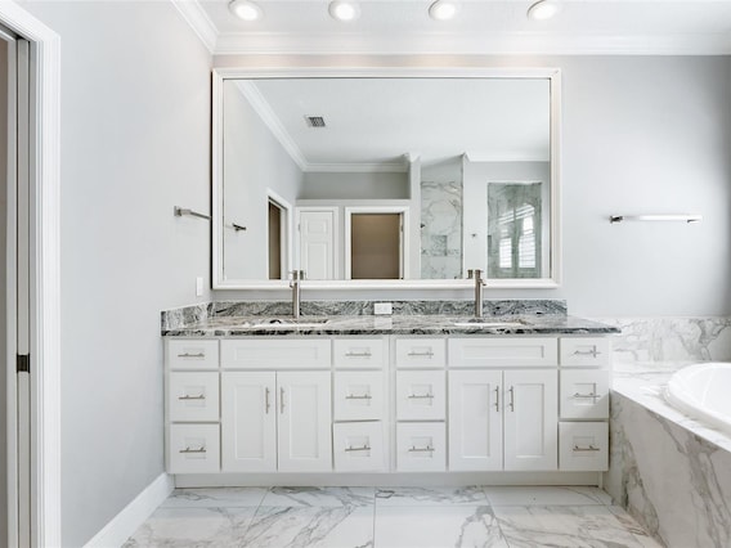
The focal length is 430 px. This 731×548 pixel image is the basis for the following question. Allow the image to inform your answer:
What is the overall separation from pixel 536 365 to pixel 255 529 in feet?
4.82

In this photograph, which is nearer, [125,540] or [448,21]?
[125,540]

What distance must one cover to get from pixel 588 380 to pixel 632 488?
0.49m

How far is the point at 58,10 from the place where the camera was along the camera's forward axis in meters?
1.45

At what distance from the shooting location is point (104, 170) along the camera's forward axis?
5.49 feet

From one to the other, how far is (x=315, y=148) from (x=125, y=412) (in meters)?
1.71

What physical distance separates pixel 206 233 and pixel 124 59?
1.01m

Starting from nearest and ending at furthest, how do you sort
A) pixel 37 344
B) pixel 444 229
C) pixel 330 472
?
pixel 37 344
pixel 330 472
pixel 444 229

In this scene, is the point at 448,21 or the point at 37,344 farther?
the point at 448,21

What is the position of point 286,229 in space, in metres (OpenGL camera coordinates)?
(-0.48, 0.27, -2.63)

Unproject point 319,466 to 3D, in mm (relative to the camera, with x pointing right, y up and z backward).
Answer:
(-220, -937, -2106)

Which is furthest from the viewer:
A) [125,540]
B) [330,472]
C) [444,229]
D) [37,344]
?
[444,229]

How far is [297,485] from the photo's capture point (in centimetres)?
219

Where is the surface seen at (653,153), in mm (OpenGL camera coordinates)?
(1727, 722, -2515)

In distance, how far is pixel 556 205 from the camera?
2536mm

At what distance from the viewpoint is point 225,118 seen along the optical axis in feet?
8.72

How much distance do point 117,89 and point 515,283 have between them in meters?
2.20

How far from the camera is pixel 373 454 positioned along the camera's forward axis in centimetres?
210

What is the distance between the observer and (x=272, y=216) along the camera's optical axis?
2.65m

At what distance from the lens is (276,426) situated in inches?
82.9

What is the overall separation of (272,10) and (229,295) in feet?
5.31

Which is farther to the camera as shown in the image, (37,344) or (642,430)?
(642,430)

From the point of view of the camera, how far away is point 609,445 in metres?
2.07
